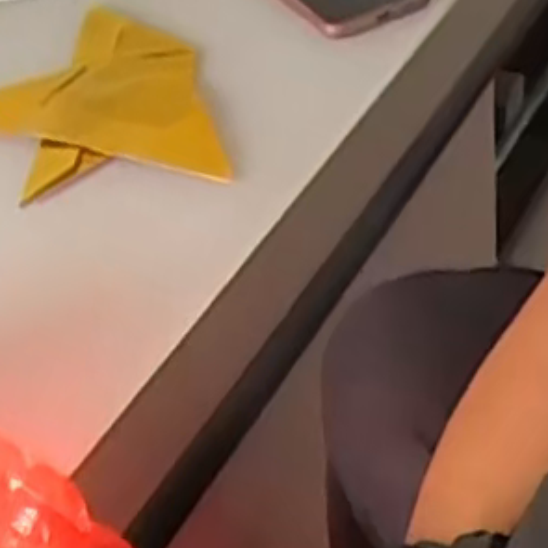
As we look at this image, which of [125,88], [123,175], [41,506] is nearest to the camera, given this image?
[41,506]

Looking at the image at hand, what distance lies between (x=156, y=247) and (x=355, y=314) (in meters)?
0.173

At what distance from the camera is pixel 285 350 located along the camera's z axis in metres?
0.570

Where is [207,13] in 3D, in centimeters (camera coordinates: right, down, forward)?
(-4.7, -18.5, 74.7)

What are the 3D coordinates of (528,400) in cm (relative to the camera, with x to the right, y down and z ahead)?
(8.0, 4.0, 32.8)

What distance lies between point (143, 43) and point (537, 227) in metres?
0.979

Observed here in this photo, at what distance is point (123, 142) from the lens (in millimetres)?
599

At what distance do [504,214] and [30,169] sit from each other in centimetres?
98.9

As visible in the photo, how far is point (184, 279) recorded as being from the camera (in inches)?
22.69

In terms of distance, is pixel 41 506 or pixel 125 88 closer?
pixel 41 506

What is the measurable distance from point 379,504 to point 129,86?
0.329m

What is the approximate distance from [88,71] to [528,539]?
18.79 inches

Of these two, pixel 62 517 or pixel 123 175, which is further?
pixel 123 175

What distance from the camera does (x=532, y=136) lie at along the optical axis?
1323 millimetres

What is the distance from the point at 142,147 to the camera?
0.595 m

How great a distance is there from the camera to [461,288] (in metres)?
0.422

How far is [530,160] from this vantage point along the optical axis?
4.523 ft

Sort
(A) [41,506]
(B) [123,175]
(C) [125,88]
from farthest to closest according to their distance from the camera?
(C) [125,88]
(B) [123,175]
(A) [41,506]

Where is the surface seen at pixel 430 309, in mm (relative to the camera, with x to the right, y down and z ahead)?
(63, 14, 421)

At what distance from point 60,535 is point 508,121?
68.9 cm

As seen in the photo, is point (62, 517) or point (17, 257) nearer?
point (62, 517)

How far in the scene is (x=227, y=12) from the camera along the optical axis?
0.738 m

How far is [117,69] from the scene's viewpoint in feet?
2.170
